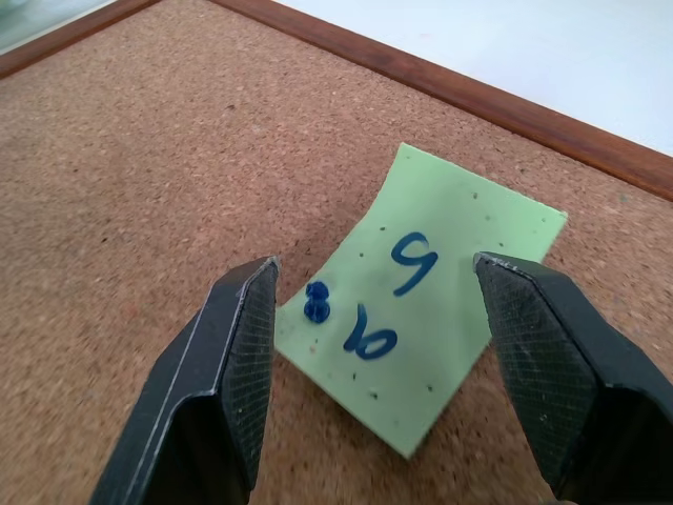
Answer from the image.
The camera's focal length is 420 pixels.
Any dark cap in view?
No.
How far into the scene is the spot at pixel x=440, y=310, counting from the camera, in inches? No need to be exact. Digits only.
4
